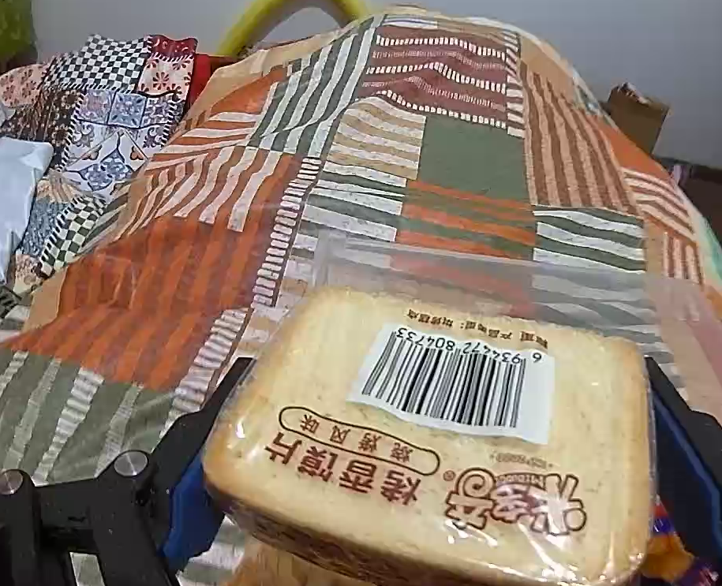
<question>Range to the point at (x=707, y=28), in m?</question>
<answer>I'd estimate 1.255 meters.</answer>
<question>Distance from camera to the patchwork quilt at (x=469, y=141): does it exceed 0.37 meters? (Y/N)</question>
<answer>Y</answer>
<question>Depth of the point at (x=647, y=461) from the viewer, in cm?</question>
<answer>It's 7.0 centimeters away.</answer>
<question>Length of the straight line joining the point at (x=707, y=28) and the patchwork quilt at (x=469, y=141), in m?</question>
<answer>Looks like 1.616 meters.</answer>
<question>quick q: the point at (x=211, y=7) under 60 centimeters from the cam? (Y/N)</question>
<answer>N</answer>
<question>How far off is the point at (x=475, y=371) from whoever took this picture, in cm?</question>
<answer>Looks like 8.9 centimeters.</answer>
